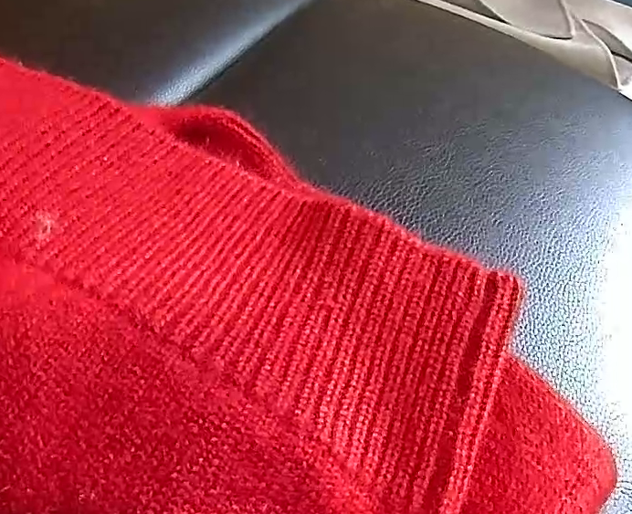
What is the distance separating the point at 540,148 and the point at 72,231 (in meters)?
0.206

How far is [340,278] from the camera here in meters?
0.145

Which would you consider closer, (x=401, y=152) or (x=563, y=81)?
(x=401, y=152)

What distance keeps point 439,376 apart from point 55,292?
0.093 metres

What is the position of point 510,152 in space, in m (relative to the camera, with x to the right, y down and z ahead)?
(0.088, -0.050, 0.238)

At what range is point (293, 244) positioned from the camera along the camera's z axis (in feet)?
0.493

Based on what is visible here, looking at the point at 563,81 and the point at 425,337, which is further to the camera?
the point at 563,81

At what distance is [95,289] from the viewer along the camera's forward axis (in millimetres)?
121

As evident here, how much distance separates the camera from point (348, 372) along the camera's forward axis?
0.419 ft

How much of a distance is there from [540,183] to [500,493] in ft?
0.483

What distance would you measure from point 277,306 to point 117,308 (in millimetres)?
38

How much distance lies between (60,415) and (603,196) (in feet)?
0.765

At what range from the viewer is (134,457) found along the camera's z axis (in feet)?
0.333

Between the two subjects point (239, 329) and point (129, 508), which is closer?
point (129, 508)

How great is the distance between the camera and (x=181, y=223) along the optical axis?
145 millimetres

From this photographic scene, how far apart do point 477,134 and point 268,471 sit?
0.187m

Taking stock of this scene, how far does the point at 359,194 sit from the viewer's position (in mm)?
201

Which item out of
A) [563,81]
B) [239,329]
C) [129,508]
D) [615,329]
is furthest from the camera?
[563,81]

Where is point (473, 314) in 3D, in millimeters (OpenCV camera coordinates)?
(41, 13, 143)

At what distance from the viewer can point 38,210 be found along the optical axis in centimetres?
13.5

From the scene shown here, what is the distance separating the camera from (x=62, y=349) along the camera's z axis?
0.111 metres

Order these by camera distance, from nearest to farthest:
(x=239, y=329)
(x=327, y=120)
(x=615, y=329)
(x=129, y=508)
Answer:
(x=129, y=508) → (x=239, y=329) → (x=615, y=329) → (x=327, y=120)

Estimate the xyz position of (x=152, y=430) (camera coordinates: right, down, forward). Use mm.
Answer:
(-33, 35, 105)
